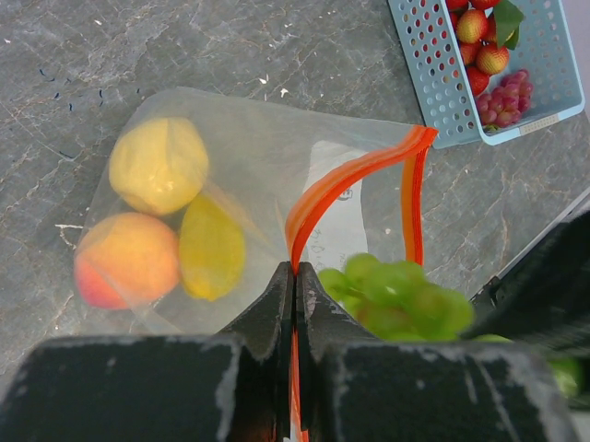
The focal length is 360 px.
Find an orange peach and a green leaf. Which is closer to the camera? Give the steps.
Orange peach: pixel (125, 261), depth ≈ 27.0 cm
Green leaf: pixel (509, 16), depth ≈ 42.4 cm
Depths: 27.0 < 42.4
Closer: orange peach
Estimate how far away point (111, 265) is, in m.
0.27
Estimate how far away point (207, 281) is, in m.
0.29
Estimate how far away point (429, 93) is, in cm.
43.9
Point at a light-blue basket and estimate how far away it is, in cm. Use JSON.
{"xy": [544, 51], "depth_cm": 47.7}
